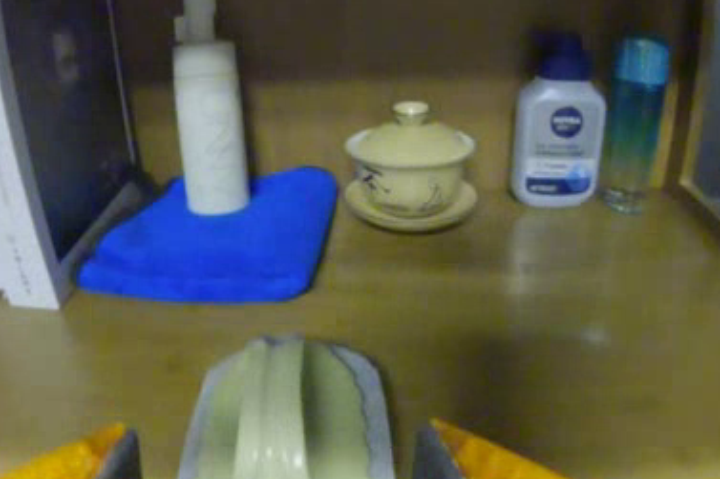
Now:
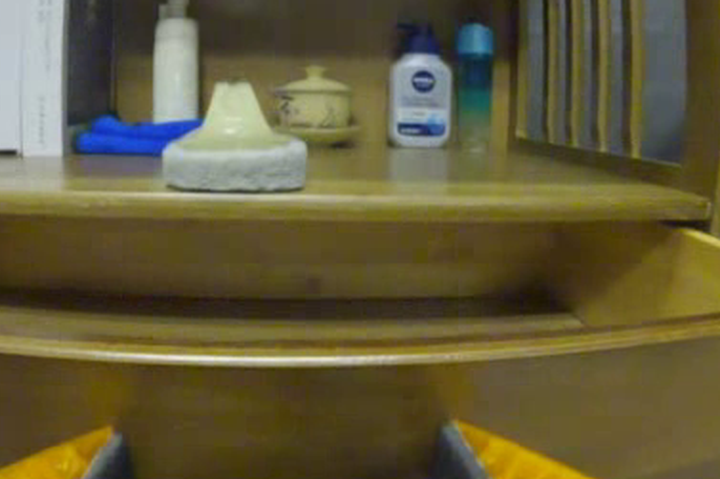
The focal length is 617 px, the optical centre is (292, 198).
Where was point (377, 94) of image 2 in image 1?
[500, 133]
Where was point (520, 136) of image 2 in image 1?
[685, 186]
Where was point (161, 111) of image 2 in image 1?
[196, 188]
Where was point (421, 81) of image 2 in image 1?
[562, 121]
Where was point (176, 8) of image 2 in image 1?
[199, 26]
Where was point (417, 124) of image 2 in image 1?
[553, 180]
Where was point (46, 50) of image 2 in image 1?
out of view
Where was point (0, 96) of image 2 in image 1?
out of view
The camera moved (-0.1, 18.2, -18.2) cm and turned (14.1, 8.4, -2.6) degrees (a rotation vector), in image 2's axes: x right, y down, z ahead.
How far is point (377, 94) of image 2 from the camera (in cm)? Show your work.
Same point in image 1: (500, 133)
Lens distortion: too large to triangulate
Depth by eye: about 62.8 cm
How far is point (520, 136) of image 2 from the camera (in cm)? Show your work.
Same point in image 1: (685, 186)
Lens distortion: too large to triangulate
Depth by eye: about 59.5 cm
